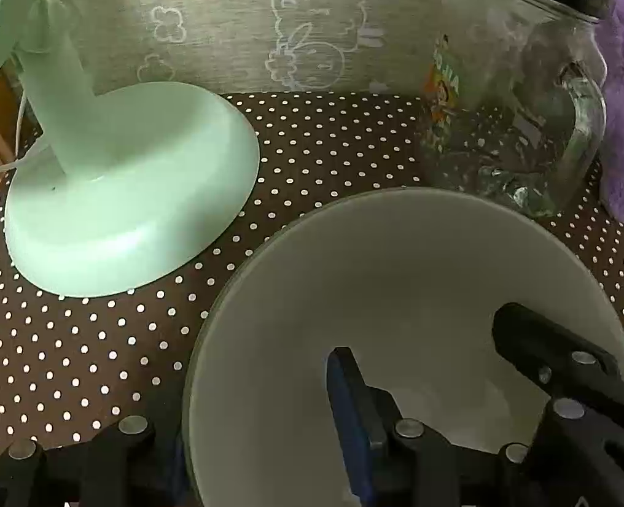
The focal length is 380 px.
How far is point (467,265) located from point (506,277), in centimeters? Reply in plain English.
A straight line from point (467,265) to point (506,277) would be 1.4 cm long.
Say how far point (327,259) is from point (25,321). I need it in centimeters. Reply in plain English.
A straight line from point (327,259) to point (25,321) would be 16.6 cm long.
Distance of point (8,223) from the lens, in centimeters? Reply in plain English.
Measured from the camera, point (8,223) is 18.0 cm away.
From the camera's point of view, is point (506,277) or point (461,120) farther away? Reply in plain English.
As for point (461,120) and point (506,277), the farther away is point (461,120).
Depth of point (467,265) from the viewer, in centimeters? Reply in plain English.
The camera is separated from point (467,265) by 11.8 cm.
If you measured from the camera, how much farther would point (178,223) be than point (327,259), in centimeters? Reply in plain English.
The depth gap between point (327,259) and the farther point (178,223) is 6.8 cm.
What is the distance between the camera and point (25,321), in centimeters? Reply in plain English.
Along the camera's viewing axis, point (25,321) is 15.7 cm out.
